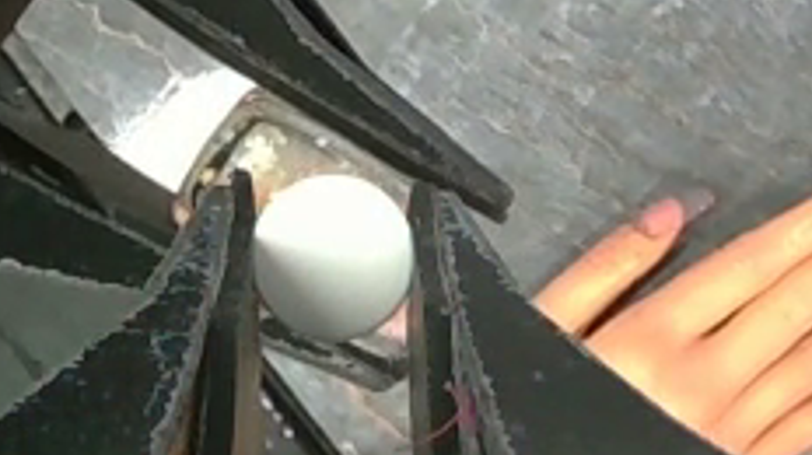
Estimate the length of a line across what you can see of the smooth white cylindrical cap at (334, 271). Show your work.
Physical span ≈ 1.5 cm
Edge pixels: (334, 176), (334, 341)
Apparent span = 341 - 176 = 165 px
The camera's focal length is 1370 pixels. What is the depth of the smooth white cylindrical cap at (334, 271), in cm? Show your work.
Distance = focal length * physical span / apparent span = 1370 * 1.5 / 165 = 12.5 cm
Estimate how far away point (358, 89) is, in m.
0.174
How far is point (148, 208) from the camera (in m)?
0.176
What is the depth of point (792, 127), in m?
0.437
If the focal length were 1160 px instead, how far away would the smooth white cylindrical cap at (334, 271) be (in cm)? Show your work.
Distance = focal length * physical span / apparent span = 1160 * 1.5 / 165 = 10.5 cm
